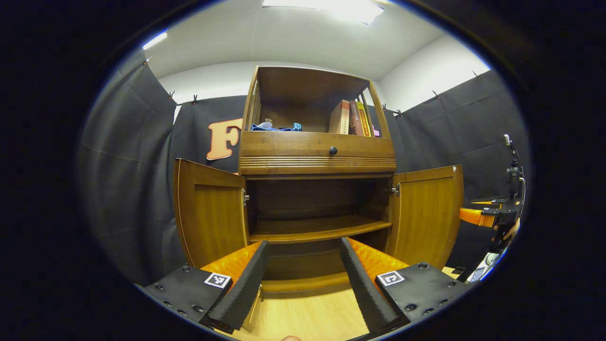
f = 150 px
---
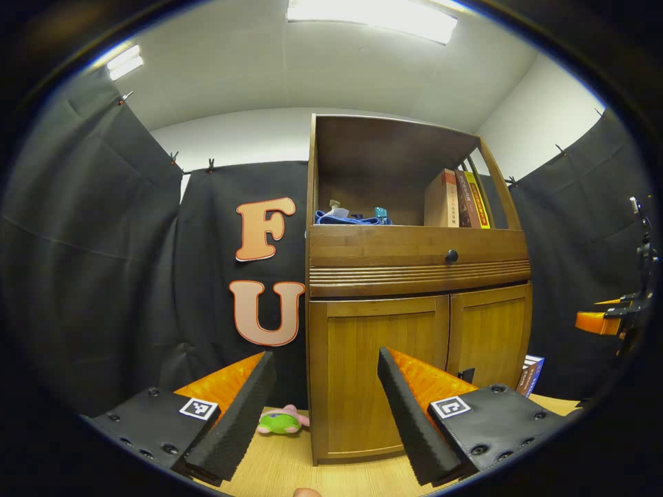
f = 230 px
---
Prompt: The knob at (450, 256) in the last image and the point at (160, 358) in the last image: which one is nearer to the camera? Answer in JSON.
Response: {"answer": "knob at (450, 256) in the last image"}

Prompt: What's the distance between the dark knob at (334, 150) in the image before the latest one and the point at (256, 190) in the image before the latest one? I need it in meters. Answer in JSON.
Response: {"answer_m": 0.476}

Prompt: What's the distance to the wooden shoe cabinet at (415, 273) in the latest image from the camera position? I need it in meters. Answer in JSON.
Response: {"answer_m": 0.388}

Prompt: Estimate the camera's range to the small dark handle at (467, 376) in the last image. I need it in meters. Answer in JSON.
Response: {"answer_m": 0.326}

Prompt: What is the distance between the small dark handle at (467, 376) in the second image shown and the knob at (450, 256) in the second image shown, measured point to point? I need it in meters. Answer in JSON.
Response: {"answer_m": 0.296}

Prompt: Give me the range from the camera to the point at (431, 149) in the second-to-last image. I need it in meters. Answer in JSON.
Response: {"answer_m": 0.848}

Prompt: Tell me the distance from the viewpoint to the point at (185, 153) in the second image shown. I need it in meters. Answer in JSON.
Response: {"answer_m": 1.692}

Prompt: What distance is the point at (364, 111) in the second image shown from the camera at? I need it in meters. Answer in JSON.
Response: {"answer_m": 1.914}

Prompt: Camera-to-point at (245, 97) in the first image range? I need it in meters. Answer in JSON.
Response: {"answer_m": 1.019}

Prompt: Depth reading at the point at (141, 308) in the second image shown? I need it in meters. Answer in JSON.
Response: {"answer_m": 0.552}

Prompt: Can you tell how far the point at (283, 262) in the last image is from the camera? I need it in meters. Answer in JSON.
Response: {"answer_m": 0.893}

